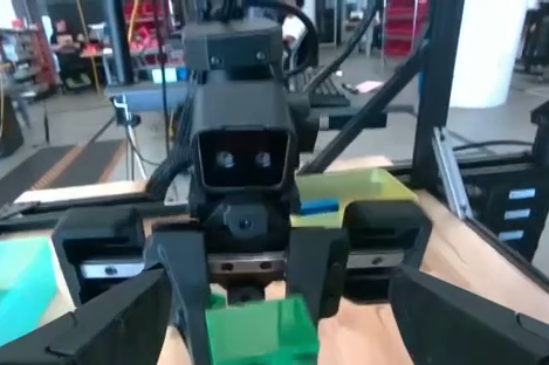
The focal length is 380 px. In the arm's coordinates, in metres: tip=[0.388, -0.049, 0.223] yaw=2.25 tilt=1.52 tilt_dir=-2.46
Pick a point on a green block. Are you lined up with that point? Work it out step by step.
Green block: at (261, 351)
Spot straight below the gripper: (285, 331)
Gap right in the image ≈ -0.007 m
Gap up in the image ≈ -0.007 m
Image right, in the arm's axes = (cos(yaw), sin(yaw)) = (cos(2.25), sin(2.25)) = (-0.628, 0.778)
Image up, in the arm's axes = (-sin(yaw), cos(yaw)) = (-0.778, -0.628)
Move = gap right × image right + gap up × image up = -0.007 × (-0.628, 0.778) + (-0.007) × (-0.778, -0.628) = (0.010, -0.001) m
Goal = tip + move = (0.388, -0.049) + (0.010, -0.001) = (0.398, -0.050) m
Distance to move = √(0.010² + (-0.001)²) = 0.010 m
Lined up (within 0.02 m)? 0.010 < 0.02, so yes
